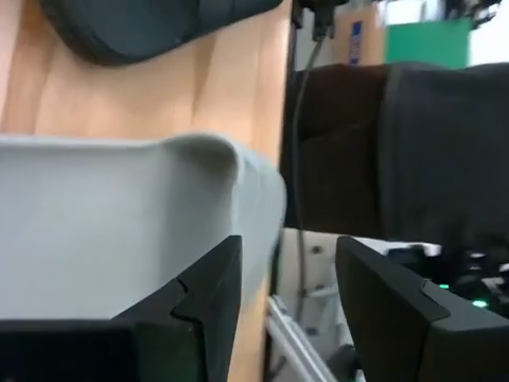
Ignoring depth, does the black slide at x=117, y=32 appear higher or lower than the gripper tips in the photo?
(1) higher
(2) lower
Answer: 1
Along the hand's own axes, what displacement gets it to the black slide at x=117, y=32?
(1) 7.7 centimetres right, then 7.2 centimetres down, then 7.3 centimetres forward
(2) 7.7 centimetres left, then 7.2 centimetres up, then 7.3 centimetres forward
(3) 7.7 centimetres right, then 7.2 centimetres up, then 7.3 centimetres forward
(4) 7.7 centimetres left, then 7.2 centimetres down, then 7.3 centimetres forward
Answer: 2
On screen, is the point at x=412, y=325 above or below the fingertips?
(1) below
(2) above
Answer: 1
